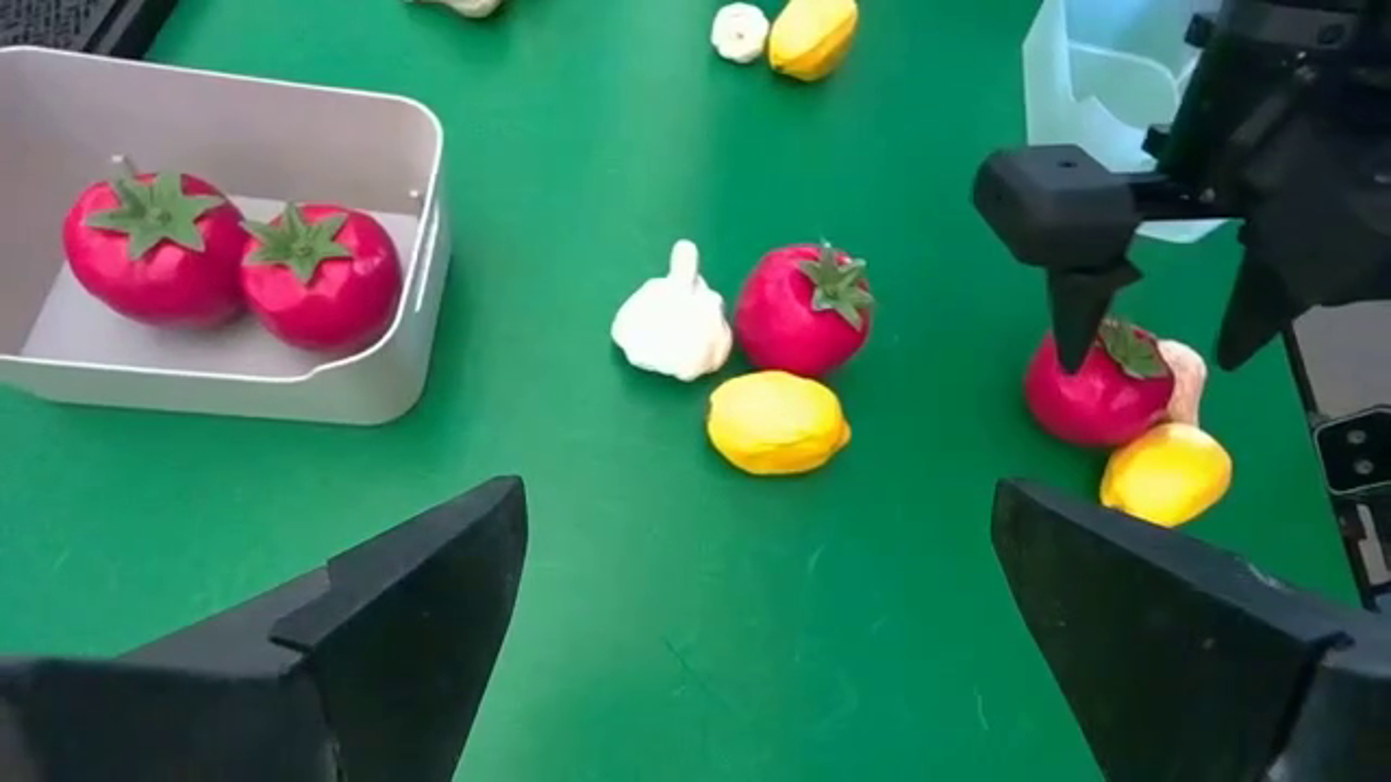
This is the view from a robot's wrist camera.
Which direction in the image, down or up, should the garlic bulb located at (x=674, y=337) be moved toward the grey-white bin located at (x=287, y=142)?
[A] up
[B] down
A
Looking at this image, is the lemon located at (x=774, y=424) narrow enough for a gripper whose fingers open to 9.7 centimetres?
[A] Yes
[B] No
A
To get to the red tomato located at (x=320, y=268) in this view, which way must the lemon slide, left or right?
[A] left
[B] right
A
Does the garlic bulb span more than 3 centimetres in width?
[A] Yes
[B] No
A
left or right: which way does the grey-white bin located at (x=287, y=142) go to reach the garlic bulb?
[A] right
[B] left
A
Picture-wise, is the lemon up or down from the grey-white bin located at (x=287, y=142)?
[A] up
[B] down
B
